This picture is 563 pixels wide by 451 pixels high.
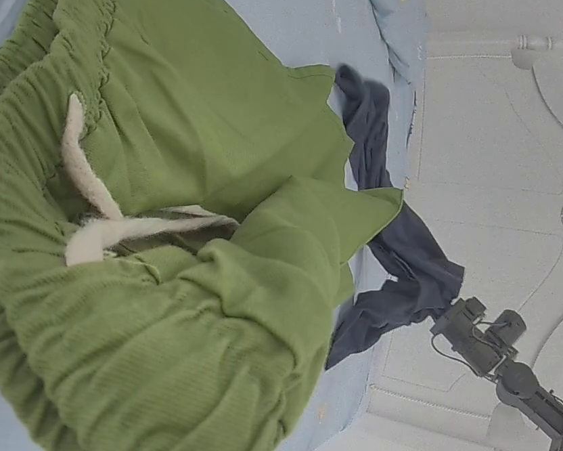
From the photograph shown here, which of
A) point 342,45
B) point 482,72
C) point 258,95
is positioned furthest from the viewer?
point 482,72

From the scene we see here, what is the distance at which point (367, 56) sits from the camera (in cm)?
67.0

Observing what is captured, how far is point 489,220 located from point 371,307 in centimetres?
63.1

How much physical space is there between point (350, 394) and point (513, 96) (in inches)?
43.91

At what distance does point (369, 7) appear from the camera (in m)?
0.699

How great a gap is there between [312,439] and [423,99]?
119.1cm

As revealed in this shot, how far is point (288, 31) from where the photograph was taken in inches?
14.13

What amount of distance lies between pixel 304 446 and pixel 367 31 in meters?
0.804

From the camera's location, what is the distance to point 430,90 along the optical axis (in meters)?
1.278

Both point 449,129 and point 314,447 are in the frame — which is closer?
point 314,447

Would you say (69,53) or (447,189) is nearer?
(69,53)

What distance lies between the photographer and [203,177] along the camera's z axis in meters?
0.197

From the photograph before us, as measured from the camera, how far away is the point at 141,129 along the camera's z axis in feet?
0.511

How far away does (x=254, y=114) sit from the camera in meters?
0.255

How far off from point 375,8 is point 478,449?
1118mm

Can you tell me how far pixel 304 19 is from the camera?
39.6 centimetres

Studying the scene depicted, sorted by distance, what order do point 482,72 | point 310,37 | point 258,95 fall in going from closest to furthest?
point 258,95
point 310,37
point 482,72

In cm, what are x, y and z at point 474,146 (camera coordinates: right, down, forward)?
(64.5, -26.8, 113.2)

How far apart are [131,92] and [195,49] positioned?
0.230 ft

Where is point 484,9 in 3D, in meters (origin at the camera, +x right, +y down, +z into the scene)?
(0.932, -0.956, 1.381)

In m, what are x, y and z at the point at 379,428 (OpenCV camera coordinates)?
(0.311, 0.584, 0.938)

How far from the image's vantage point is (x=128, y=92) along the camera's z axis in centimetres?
14.9

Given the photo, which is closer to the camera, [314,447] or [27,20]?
[27,20]
